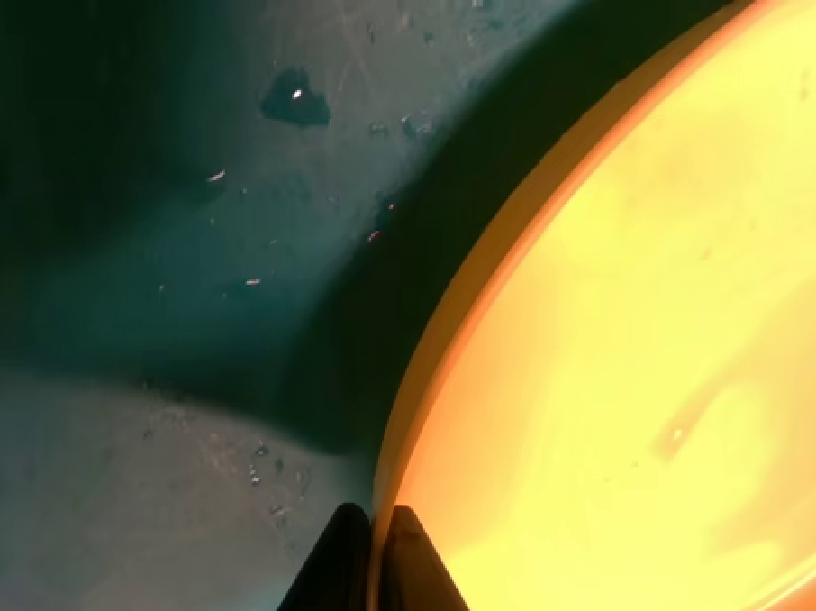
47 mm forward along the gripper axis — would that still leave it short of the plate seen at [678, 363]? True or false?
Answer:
False
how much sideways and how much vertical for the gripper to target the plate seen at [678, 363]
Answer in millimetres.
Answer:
In the plane normal to the approach direction, the tool must move to align with the plate seen at [678, 363] by 60 mm right and 16 mm up.
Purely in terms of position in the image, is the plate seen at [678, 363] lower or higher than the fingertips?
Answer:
The plate seen at [678, 363] is higher in the image.
